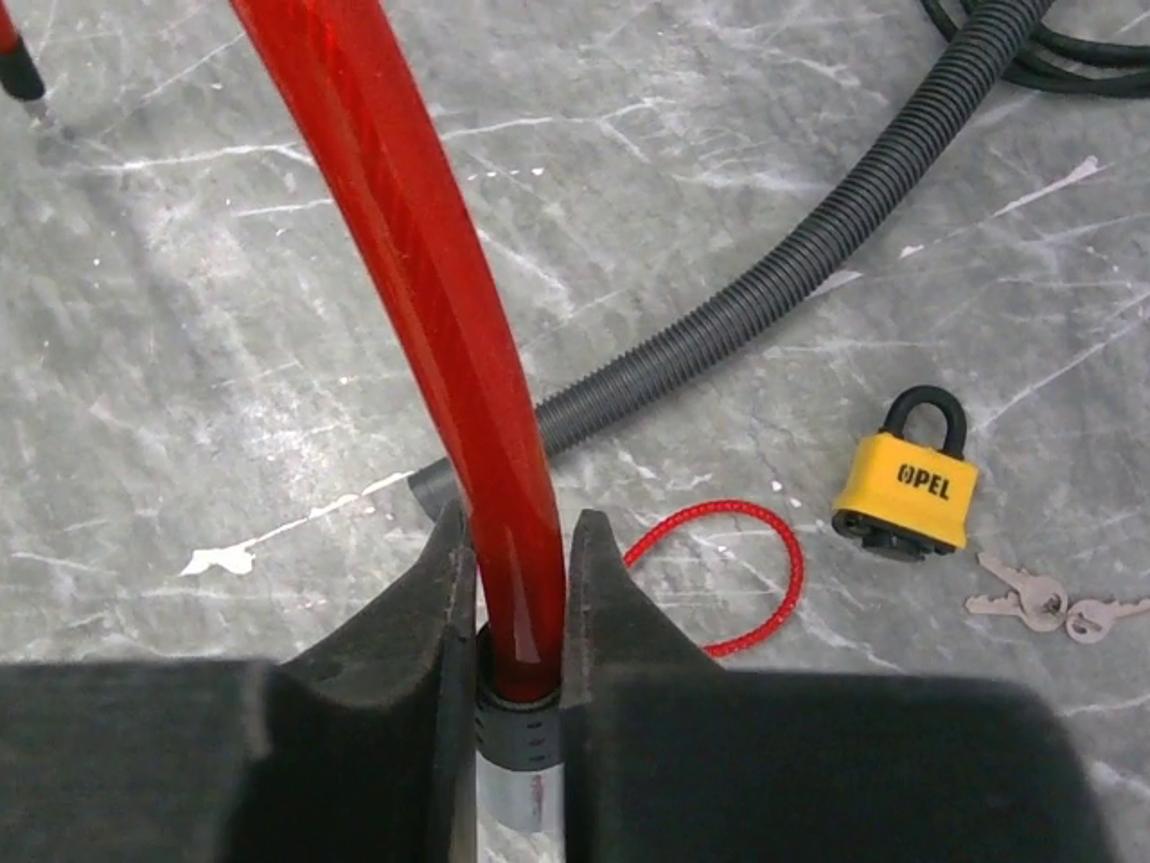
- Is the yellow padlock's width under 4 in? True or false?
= true
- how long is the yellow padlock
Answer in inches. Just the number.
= 2.8
